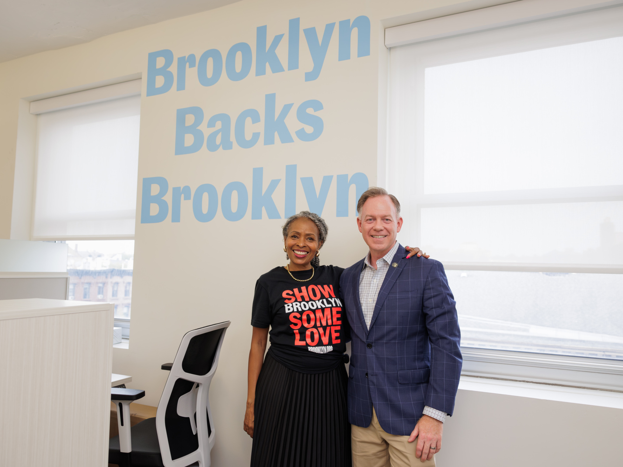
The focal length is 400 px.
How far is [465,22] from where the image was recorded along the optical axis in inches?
87.5

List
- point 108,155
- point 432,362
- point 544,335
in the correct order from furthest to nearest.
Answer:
point 108,155 > point 544,335 > point 432,362

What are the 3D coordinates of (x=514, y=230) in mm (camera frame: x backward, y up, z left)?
(-2127, 15, -1066)

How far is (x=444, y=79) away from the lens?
2348mm

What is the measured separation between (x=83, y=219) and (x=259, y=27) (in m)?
2.12

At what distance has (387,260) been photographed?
1.75 meters

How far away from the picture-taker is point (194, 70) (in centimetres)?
282

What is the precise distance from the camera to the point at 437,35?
2283 millimetres

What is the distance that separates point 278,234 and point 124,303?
1.67 m

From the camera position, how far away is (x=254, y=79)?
2615 mm

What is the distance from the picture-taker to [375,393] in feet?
5.36

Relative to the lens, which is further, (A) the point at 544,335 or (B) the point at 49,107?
(B) the point at 49,107

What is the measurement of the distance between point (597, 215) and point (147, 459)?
8.02 feet

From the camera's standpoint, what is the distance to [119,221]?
3.19 meters

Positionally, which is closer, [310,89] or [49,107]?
[310,89]

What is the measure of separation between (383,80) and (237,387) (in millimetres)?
2048

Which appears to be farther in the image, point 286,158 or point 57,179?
point 57,179

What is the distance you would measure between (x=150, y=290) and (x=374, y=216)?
185 centimetres

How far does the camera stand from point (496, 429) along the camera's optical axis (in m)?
1.92

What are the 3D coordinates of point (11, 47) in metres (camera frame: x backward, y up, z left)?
(-3.39, 1.58, 2.55)

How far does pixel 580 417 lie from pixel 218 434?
1.96 meters

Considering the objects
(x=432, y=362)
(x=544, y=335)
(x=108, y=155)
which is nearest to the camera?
(x=432, y=362)

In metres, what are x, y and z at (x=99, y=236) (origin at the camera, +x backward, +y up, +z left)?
(-3.23, -0.03, 1.72)
